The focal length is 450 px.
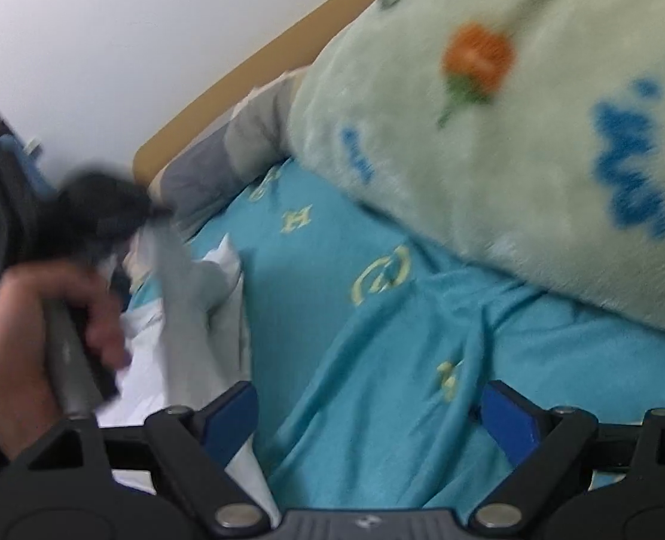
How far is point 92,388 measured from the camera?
221 mm

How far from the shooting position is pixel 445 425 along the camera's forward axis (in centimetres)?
24.3

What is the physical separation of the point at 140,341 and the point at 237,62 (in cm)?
79.2

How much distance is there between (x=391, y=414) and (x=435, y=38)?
22.9 cm

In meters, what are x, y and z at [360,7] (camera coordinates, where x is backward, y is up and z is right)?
(-0.884, 0.597, 0.051)

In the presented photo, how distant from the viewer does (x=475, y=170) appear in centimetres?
22.1

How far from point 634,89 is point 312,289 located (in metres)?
0.337

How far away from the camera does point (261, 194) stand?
0.704 meters

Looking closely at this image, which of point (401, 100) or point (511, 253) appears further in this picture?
point (401, 100)

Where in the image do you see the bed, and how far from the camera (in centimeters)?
(363, 330), 33.2 centimeters

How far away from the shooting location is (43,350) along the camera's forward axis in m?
0.207

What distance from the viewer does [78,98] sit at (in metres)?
1.076

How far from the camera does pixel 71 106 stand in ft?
3.569

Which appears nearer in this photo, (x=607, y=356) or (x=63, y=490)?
(x=63, y=490)

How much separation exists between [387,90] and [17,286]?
0.825ft

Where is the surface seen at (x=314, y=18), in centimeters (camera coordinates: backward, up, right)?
(-92.5, 59.0, -5.2)

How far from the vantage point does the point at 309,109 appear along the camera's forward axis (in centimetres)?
39.8

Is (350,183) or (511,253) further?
(350,183)
